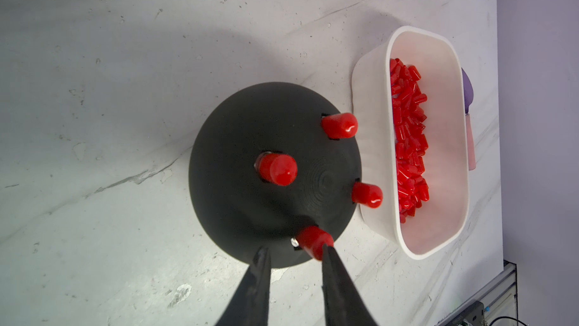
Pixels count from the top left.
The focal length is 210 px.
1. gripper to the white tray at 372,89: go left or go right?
right
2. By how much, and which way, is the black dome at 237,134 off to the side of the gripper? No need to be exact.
left by 3 centimetres
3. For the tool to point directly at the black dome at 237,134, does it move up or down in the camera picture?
up
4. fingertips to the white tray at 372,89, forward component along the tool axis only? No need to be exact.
roughly 17 centimetres
